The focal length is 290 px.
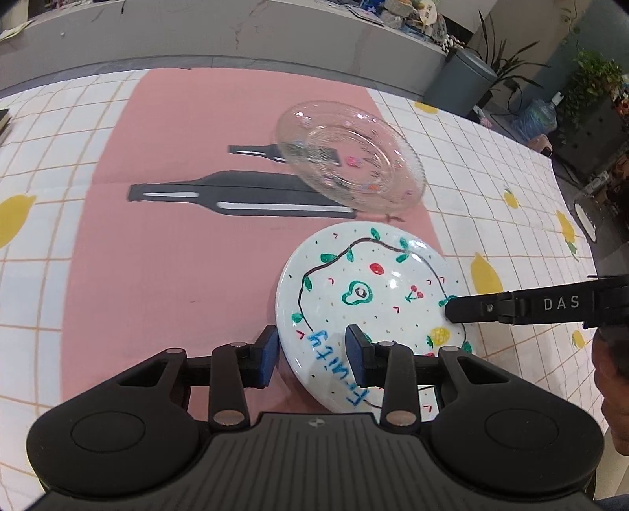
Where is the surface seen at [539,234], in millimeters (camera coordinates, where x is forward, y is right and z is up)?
(351, 343, 42)

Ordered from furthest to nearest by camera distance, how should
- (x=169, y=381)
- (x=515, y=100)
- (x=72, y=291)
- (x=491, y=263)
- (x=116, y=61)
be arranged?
(x=515, y=100) > (x=116, y=61) > (x=491, y=263) > (x=72, y=291) > (x=169, y=381)

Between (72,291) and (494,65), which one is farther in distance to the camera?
(494,65)

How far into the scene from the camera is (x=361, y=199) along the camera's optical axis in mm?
246

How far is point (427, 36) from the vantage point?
115.0cm

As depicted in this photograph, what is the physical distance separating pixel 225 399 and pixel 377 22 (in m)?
1.553

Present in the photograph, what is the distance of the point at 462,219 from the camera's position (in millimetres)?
288

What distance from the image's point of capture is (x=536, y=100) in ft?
5.323

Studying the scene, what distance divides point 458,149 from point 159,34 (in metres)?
1.264

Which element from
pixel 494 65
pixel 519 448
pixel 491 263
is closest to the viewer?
pixel 519 448

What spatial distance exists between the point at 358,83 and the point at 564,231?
1178 millimetres

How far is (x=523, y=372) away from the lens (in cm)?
22.5

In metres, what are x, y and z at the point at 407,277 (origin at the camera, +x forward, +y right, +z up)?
(0.208, 0.067, -0.011)

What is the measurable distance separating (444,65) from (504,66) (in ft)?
1.580

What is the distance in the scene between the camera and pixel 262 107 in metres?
0.272

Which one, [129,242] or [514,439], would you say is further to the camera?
[129,242]

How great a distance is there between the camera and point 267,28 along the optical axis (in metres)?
0.950

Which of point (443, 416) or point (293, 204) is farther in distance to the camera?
point (293, 204)

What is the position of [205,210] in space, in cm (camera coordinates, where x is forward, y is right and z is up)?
(19.7, -7.9, 3.7)

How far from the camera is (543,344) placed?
9.94 inches

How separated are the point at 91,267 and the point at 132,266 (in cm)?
3.2

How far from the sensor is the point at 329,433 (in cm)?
5.5

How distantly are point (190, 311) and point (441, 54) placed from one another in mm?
1664
